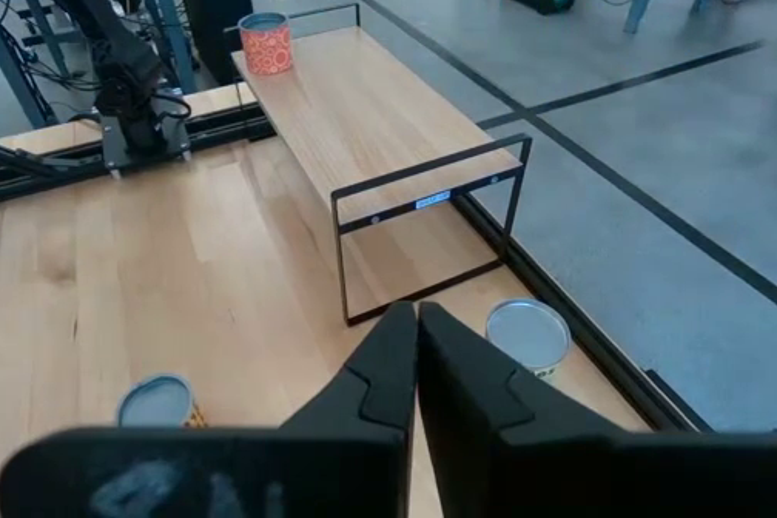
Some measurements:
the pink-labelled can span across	2.3 inches.
